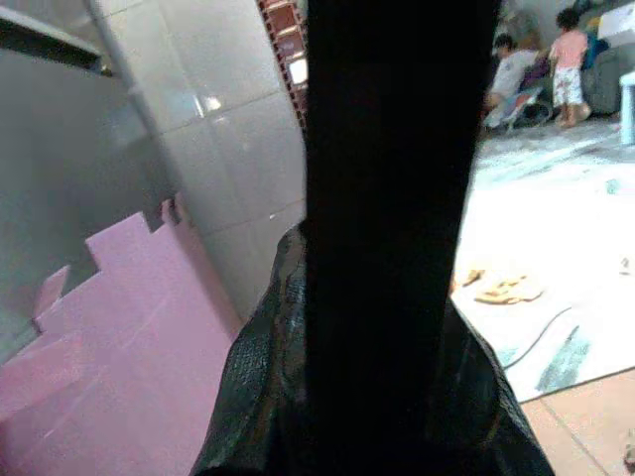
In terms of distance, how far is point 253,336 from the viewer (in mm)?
67

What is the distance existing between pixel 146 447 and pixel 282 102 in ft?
2.196

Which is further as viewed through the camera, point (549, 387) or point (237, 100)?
point (549, 387)

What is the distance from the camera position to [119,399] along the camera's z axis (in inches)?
15.38

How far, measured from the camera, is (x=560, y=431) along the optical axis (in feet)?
3.332

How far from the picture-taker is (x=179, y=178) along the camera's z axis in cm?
88.2

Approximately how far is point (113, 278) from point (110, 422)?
15.7 centimetres

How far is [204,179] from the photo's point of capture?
0.890 meters

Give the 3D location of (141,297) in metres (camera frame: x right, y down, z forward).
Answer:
(-0.217, 0.073, 0.495)

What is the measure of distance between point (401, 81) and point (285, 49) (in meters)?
0.857

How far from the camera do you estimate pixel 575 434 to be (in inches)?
39.20

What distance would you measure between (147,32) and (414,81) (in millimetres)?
914

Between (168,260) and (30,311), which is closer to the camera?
(30,311)

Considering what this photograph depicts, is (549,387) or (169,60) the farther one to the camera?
(549,387)

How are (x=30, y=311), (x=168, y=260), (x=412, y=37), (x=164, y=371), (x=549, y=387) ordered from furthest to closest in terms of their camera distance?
(x=549, y=387)
(x=168, y=260)
(x=164, y=371)
(x=30, y=311)
(x=412, y=37)

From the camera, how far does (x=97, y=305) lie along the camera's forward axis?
411mm

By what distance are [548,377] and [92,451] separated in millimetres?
1237

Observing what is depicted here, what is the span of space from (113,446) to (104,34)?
2.430ft

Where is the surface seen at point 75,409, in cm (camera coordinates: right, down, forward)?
(-20.3, 14.2, 33.8)

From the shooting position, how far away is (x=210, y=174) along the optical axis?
2.908 ft

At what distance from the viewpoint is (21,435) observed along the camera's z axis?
11.45 inches

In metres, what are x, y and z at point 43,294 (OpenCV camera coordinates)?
(-0.239, 0.048, 0.350)

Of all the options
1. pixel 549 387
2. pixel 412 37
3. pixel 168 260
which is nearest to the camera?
pixel 412 37
